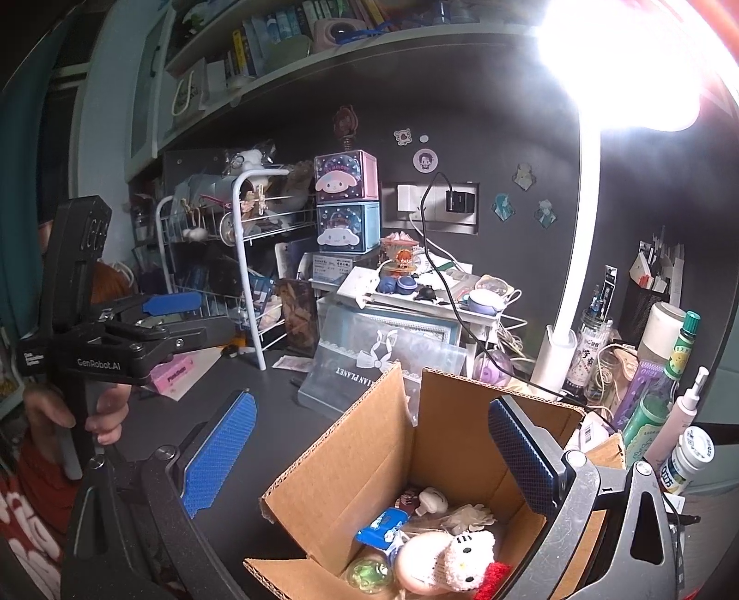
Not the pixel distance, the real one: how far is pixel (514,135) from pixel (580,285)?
11.8 inches.
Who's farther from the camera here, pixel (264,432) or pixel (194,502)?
Pixel (264,432).
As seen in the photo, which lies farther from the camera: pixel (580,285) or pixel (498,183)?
Pixel (498,183).
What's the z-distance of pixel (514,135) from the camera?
15.4 inches.
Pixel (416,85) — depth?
14.7 inches.
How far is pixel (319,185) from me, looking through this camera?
17.4 inches.
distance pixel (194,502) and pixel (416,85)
22.5 inches.
